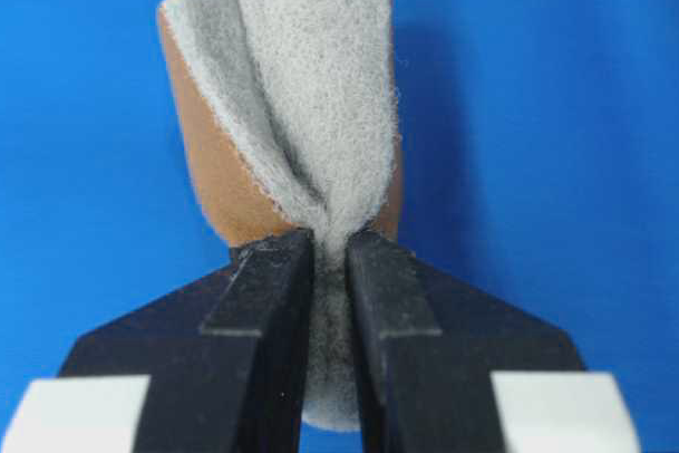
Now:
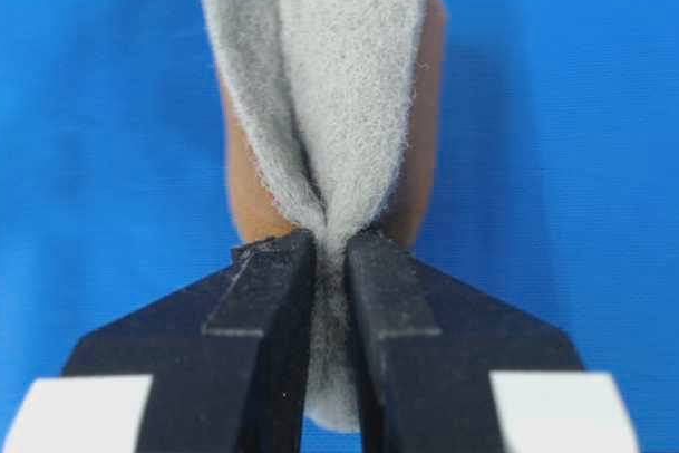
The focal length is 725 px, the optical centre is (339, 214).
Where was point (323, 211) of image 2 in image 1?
moved
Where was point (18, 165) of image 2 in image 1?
out of view
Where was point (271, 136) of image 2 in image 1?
moved
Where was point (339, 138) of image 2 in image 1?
moved
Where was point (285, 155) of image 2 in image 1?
moved
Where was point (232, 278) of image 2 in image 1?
on the gripper
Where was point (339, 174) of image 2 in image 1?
moved
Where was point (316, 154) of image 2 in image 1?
moved
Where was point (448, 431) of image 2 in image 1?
on the gripper
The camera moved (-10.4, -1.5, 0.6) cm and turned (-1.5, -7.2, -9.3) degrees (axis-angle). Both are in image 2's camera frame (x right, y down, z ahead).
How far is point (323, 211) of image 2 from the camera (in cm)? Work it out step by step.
Same point in image 1: it moved, so can't triangulate
Estimated depth ≈ 15.6 cm
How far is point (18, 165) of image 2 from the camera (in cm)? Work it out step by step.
Same point in image 1: out of view, so can't triangulate
Estimated depth ≈ 19.5 cm
